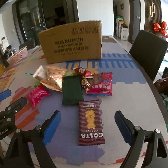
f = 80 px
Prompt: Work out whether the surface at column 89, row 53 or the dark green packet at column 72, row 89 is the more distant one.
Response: surface at column 89, row 53

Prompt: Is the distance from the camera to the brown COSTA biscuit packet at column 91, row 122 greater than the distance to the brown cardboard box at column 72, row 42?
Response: No

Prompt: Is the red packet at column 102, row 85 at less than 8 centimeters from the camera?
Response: No

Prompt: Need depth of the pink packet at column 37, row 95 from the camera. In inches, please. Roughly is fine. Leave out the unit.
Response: 7

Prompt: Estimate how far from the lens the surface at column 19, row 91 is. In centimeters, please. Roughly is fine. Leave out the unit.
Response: 24

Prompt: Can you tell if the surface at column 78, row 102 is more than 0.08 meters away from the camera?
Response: Yes

